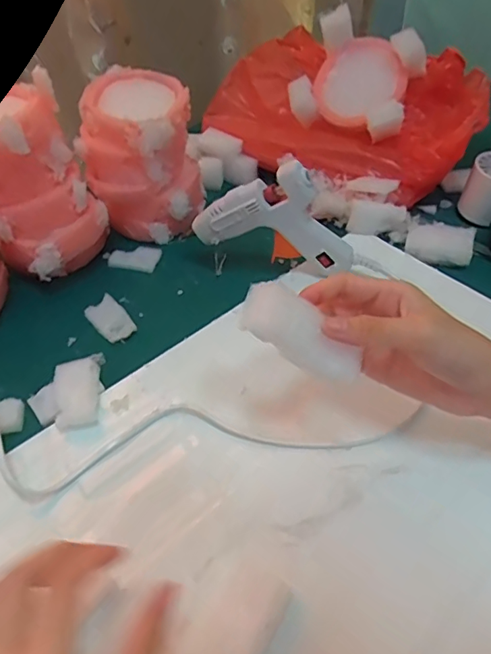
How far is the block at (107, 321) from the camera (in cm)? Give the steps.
Opposite edges: (98, 304), (126, 338)
Real span: about 4.0 cm
Apparent span = sqrt((126 - 98)^2 + (338 - 304)^2) = 44 px
Focal length: about 500 px
Distance from the camera = focal length * real span / apparent span = 500 * 4.0 / 44 = 45.5 cm
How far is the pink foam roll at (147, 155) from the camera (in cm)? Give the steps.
Opposite edges: (128, 66), (156, 243)
Real span: about 18.2 cm
Apparent span = sqrt((156 - 128)^2 + (243 - 66)^2) = 179 px
Distance from the camera = focal length * real span / apparent span = 500 * 18.2 / 179 = 50.8 cm
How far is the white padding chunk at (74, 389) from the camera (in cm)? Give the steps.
Opposite edges: (76, 360), (79, 428)
Real span: about 5.1 cm
Apparent span = sqrt((79 - 76)^2 + (428 - 360)^2) = 68 px
Distance from the camera = focal length * real span / apparent span = 500 * 5.1 / 68 = 37.5 cm
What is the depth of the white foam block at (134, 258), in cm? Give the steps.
Opposite edges: (110, 253), (159, 261)
Real span: about 5.0 cm
Apparent span = sqrt((159 - 110)^2 + (261 - 253)^2) = 50 px
Distance from the camera = focal length * real span / apparent span = 500 * 5.0 / 50 = 50.0 cm
